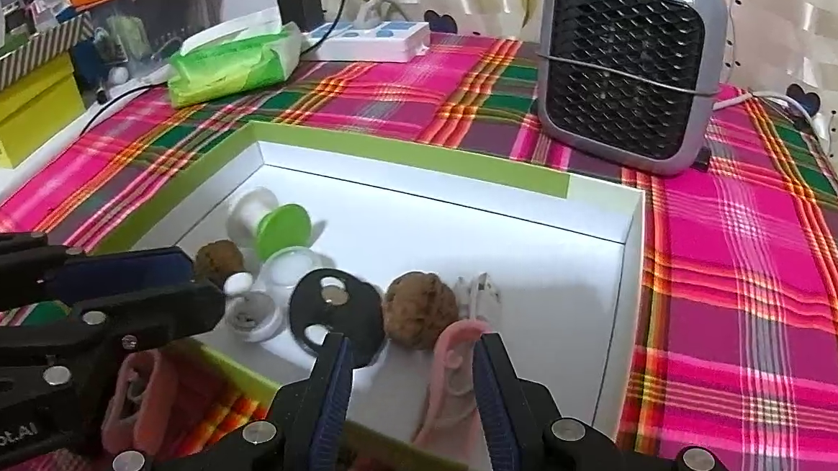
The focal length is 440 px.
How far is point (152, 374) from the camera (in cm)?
15.4
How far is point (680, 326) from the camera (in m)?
0.172
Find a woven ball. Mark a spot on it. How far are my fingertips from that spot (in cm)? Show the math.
Where the fingertips would meet: pixel (412, 356), depth ≈ 12.9 cm
Woven ball: pixel (420, 306), depth ≈ 16.4 cm
Ahead = object depth − fingertip depth = 16.4 − 12.9 = 3.5 cm
Right of the fingertips ≈ 0.3 cm
Down from the fingertips ≈ -1.0 cm
Distance = √(ahead² + right² + down²) = √(3.5² + 0.3² + (-1.0)²) = 3.7 cm
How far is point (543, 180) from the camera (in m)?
0.209
